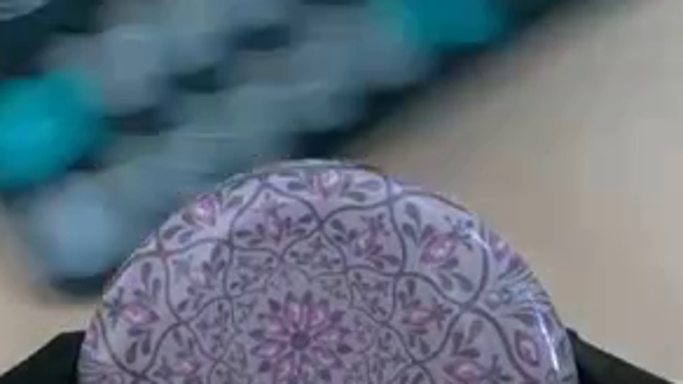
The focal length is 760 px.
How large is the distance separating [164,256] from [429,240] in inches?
1.17

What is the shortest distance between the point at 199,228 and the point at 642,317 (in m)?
0.115

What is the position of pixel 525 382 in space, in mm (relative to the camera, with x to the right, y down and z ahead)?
(20, 21, 85)

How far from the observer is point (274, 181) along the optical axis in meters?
0.087

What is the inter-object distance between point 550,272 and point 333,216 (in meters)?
0.092

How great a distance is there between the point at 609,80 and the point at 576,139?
13mm

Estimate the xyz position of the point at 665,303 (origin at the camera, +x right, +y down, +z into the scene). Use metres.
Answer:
(0.067, 0.023, 0.166)

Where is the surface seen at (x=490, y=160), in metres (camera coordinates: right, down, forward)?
(0.030, -0.006, 0.164)

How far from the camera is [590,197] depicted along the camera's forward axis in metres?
0.164

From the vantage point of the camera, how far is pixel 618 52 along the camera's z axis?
0.164 meters

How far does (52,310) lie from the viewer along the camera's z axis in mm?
199

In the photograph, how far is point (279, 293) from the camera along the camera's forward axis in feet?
0.278

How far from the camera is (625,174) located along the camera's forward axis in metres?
0.165

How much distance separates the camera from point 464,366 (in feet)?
0.278

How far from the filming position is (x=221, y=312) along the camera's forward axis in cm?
8.4

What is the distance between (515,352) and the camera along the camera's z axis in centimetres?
8.5

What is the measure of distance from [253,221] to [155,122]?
65 mm

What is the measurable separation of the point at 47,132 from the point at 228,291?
0.244 feet
